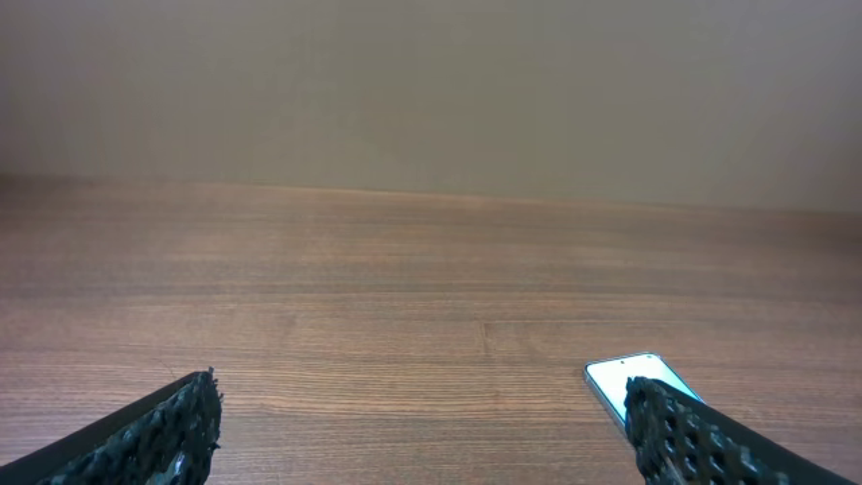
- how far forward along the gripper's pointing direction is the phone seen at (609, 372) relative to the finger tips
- Estimated 19 cm.
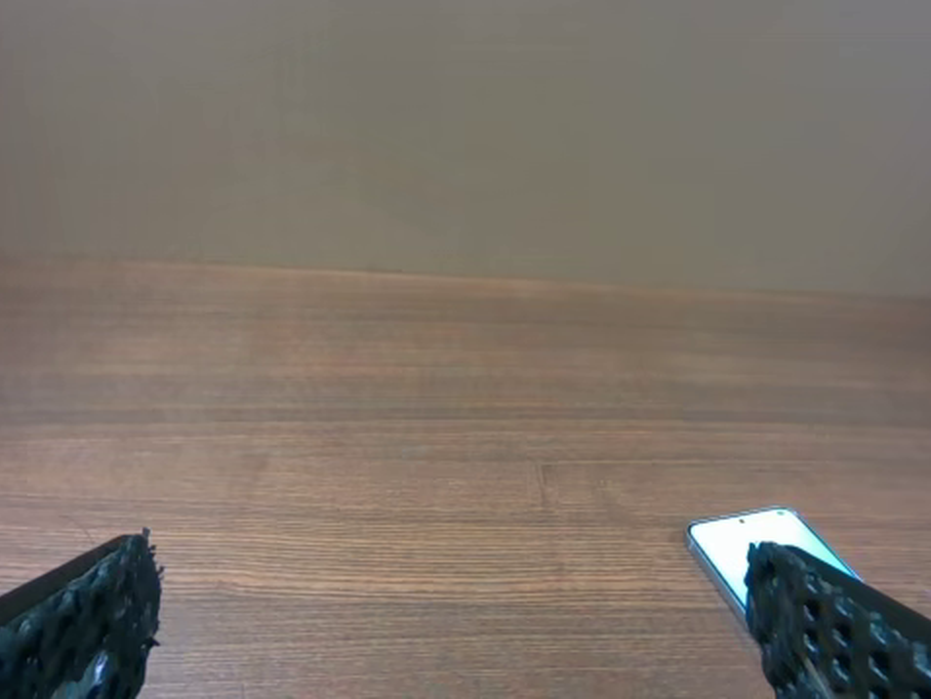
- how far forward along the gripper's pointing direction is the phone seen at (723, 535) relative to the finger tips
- Estimated 19 cm.
